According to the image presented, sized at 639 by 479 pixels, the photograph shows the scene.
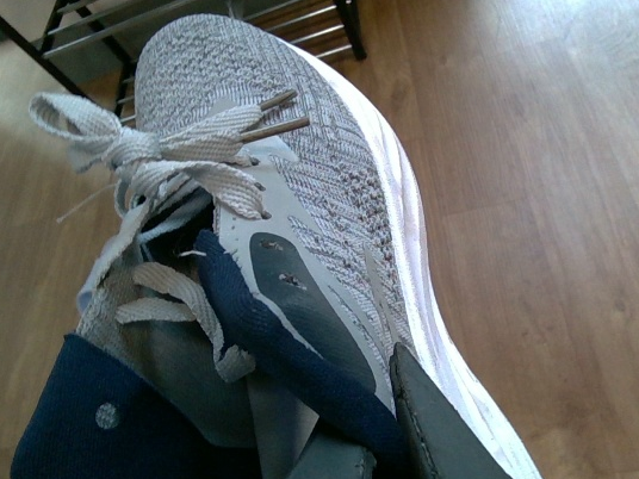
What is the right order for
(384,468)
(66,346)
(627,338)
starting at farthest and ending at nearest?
(627,338)
(66,346)
(384,468)

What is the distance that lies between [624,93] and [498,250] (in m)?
0.29

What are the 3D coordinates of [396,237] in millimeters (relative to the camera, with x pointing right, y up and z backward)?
(23, 1, -140)

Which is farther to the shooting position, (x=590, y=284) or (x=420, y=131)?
(x=420, y=131)

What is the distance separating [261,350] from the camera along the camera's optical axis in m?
0.07

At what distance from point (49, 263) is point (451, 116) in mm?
734

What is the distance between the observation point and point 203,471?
0.377 ft

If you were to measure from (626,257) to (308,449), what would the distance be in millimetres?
589

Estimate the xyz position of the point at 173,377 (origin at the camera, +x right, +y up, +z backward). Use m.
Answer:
(-0.036, -0.034, -0.118)

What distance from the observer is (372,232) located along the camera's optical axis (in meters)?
0.14

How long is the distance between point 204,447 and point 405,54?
0.78 meters

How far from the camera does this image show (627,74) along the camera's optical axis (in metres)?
0.63

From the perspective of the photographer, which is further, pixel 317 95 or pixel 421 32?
pixel 421 32

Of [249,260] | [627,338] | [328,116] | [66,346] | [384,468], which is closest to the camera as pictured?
[384,468]

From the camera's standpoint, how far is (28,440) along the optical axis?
0.11 metres

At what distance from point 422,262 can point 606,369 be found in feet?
1.51

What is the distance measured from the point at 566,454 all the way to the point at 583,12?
629mm

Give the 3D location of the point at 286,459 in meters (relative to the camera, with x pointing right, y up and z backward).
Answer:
(-0.006, -0.044, -0.093)

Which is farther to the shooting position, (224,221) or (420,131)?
(420,131)

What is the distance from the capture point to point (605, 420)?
469mm

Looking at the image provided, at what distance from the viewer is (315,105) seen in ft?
0.52

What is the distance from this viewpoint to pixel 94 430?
0.355 feet

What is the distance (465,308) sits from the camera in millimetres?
568
